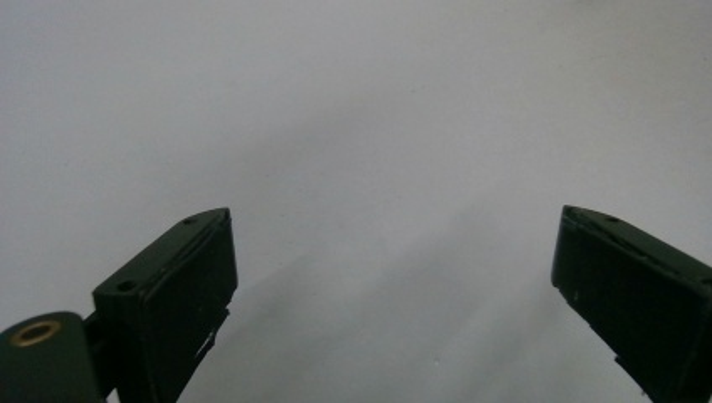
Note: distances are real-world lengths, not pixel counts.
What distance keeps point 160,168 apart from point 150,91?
4.6 cm

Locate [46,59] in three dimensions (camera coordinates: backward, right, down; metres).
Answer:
(-0.174, -0.149, -0.069)

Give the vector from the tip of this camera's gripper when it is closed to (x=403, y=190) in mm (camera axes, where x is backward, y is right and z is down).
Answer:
(-27, 9, -12)

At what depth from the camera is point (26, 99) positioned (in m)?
0.16

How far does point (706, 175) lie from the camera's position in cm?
14.7

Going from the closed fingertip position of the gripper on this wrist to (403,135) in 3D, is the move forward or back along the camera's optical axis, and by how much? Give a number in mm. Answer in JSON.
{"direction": "forward", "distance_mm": 41}

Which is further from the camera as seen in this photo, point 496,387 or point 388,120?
point 388,120

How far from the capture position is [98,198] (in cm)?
13.6

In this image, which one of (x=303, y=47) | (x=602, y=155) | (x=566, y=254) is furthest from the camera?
(x=303, y=47)

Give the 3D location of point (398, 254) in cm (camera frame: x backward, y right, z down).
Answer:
(-12.8, 1.5, 1.8)

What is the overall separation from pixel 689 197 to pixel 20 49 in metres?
0.30

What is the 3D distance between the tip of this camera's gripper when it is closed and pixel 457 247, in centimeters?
3.2

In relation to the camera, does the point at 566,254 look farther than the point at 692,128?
No

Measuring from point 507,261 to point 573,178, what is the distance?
49mm

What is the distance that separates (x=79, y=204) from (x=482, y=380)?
15.3 cm

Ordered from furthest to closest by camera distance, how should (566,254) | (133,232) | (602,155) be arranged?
(602,155) → (133,232) → (566,254)

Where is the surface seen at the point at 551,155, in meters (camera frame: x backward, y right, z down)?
(-0.151, 0.081, -0.019)

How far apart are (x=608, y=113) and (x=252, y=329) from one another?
6.85 inches

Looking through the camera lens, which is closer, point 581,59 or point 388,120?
point 388,120

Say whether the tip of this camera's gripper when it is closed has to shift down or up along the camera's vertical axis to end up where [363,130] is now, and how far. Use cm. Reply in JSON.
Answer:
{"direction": "up", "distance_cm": 3.8}

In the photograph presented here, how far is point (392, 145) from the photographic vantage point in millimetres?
152

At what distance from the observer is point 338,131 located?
0.15 m

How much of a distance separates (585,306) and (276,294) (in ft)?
0.29

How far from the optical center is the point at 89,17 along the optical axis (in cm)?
19.1

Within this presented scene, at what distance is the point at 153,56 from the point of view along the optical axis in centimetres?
17.6

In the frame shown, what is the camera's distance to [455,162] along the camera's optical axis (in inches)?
5.83

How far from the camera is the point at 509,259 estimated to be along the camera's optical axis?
0.13 m
